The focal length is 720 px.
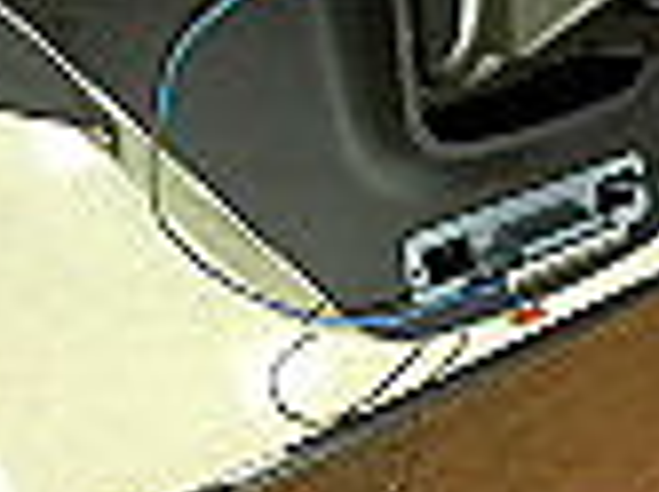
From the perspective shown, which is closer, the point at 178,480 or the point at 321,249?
the point at 321,249

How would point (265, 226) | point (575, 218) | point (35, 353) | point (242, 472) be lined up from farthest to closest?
point (242, 472) → point (35, 353) → point (575, 218) → point (265, 226)

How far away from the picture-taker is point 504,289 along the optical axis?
0.485m

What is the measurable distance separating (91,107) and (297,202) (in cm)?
13.8

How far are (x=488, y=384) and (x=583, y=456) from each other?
0.937 feet

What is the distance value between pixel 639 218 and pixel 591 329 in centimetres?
59.4

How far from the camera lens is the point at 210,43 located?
0.390 m

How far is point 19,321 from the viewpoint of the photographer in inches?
28.95

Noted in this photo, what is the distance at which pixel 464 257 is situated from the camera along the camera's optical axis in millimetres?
497

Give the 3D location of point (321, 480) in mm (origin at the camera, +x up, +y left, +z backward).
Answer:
(-308, 10, -968)

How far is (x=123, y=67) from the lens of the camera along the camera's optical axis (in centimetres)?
37.8

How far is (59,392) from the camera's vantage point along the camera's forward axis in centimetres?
77.6

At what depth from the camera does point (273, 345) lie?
34.21 inches

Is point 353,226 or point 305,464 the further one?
point 305,464

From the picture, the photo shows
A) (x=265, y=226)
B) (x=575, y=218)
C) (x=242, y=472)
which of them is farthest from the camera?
(x=242, y=472)

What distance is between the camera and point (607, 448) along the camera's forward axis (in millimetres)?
1231

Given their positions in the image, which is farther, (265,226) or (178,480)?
(178,480)

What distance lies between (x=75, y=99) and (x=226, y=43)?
0.339ft

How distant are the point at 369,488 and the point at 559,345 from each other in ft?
1.164

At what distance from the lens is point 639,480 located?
130.0 cm

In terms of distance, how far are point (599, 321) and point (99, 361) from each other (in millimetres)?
745

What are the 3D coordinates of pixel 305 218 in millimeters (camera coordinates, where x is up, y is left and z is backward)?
(17, 14, -438)

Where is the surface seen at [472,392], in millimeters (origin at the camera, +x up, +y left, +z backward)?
(-212, -207, -1048)
